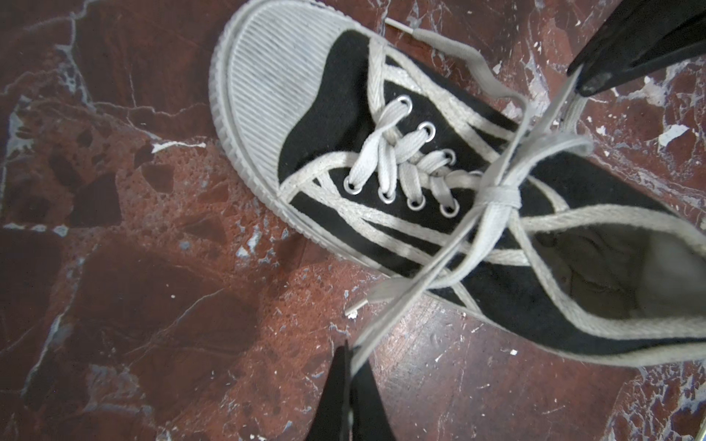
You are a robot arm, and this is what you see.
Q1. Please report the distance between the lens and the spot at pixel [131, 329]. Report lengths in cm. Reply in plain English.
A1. 13.4 cm or so.

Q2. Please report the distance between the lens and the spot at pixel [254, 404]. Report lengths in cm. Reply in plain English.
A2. 14.4 cm or so.

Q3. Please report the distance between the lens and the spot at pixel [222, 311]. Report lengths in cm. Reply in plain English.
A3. 14.0 cm or so.

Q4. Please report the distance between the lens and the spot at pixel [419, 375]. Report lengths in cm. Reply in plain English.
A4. 15.9 cm or so.

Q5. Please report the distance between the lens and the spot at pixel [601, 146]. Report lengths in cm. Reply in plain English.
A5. 17.3 cm or so.

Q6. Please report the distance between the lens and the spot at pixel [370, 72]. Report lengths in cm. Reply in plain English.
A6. 10.5 cm or so.

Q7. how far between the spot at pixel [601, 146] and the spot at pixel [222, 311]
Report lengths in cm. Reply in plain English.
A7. Roughly 26.7 cm.

